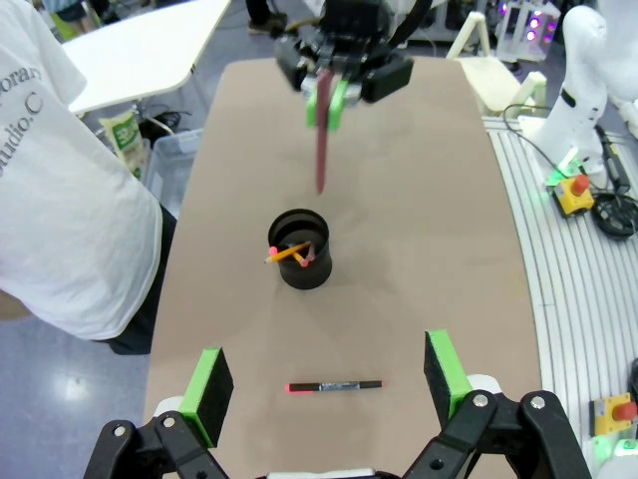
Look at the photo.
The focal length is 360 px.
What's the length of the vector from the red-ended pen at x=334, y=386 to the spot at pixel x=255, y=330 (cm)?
They're about 14 cm apart.
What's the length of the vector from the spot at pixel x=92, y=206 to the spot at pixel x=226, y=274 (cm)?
They're about 27 cm apart.
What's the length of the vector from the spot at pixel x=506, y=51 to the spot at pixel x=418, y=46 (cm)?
They're about 72 cm apart.
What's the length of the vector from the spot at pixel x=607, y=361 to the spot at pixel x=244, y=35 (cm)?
They're about 312 cm apart.
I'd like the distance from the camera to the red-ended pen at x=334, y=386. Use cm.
Around 47 cm.
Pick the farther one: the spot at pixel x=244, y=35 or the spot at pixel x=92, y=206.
I think the spot at pixel x=244, y=35.
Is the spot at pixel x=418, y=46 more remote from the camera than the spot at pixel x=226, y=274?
Yes
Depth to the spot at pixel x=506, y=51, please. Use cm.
The camera is 223 cm from the spot at pixel x=506, y=51.
